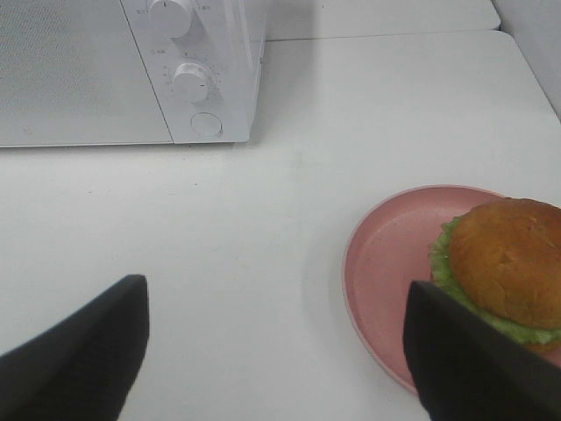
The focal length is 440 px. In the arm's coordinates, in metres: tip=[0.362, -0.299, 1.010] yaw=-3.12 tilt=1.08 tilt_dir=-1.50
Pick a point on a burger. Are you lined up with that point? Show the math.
Burger: pixel (508, 261)
Spot straight below the gripper: below the picture
Gap right in the picture ≈ 0.143 m
Gap up in the picture ≈ 0.101 m
Picture right, in the arm's axes = (cos(yaw), sin(yaw)) = (cos(-3.12), sin(-3.12)) = (-1.000, -0.022)
Picture up, in the arm's axes = (-sin(yaw), cos(yaw)) = (0.022, -1.000)
Move = gap right × picture right + gap up × picture up = 0.143 × (-1.000, -0.022) + 0.101 × (0.022, -1.000) = (-0.141, -0.104) m
Target = tip + move = (0.362, -0.299) + (-0.141, -0.104) = (0.221, -0.403) m
Distance to move = √((-0.141)² + (-0.104)²) = 0.175 m
Lined up (within 0.02 m)? 0.175 ≥ 0.02, so no
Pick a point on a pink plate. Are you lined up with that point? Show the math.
Pink plate: pixel (385, 263)
Spot straight below the gripper: below the picture
Gap right in the picture ≈ 0.084 m
Gap up in the picture ≈ 0.163 m
Picture right, in the arm's axes = (cos(yaw), sin(yaw)) = (cos(-3.12), sin(-3.12)) = (-1.000, -0.022)
Picture up, in the arm's axes = (-sin(yaw), cos(yaw)) = (0.022, -1.000)
Move = gap right × picture right + gap up × picture up = 0.084 × (-1.000, -0.022) + 0.163 × (0.022, -1.000) = (-0.080, -0.165) m
Target = tip + move = (0.362, -0.299) + (-0.080, -0.165) = (0.282, -0.464) m
Distance to move = √((-0.080)² + (-0.165)²) = 0.183 m
Lined up (within 0.02 m)? 0.183 ≥ 0.02, so no
